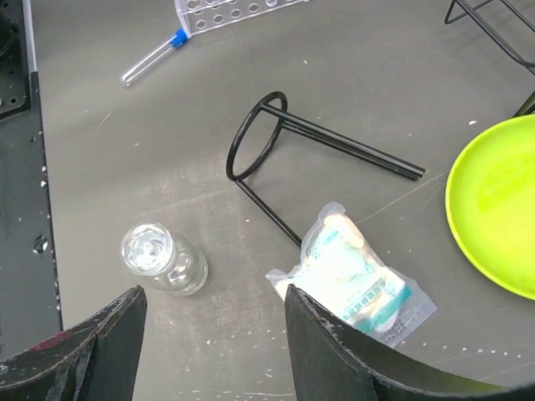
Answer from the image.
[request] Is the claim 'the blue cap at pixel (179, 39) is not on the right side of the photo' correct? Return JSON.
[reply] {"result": "yes"}
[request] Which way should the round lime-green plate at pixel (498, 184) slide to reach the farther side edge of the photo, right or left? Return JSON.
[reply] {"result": "left"}
